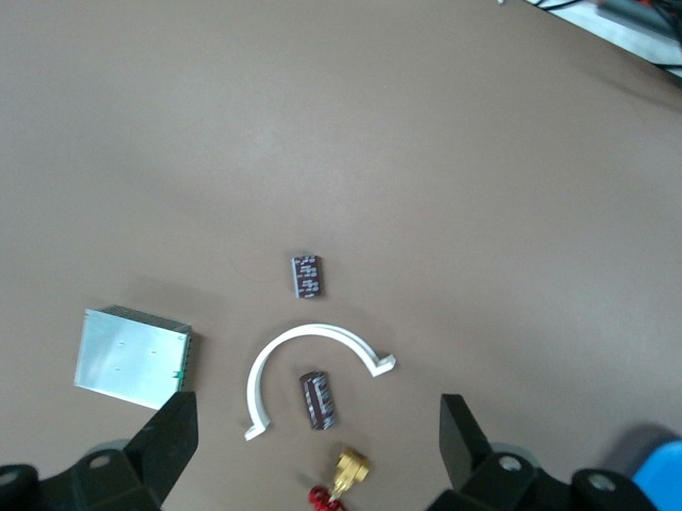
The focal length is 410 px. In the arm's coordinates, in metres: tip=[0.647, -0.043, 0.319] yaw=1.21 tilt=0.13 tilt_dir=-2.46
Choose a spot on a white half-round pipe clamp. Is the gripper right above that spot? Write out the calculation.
White half-round pipe clamp: pixel (377, 366)
Going straight down, the gripper lands at: (367, 306)
Gap right in the image ~ 0.011 m
Gap up in the image ~ -0.065 m
Image right, in the arm's axes = (cos(yaw), sin(yaw)) = (cos(1.21), sin(1.21)) = (0.353, 0.936)
Image up, in the arm's axes = (-sin(yaw), cos(yaw)) = (-0.936, 0.353)
Move = gap right * image right + gap up * image up = 0.011 * (0.353, 0.936) + (-0.065) * (-0.936, 0.353) = (0.065, -0.013) m
Target = tip + move = (0.647, -0.043) + (0.065, -0.013) = (0.712, -0.056) m
Length of the move = sqrt(0.065**2 + (-0.013)**2) = 0.066 m
Lined up (within 0.02 m)? 0.066 >= 0.02, so no
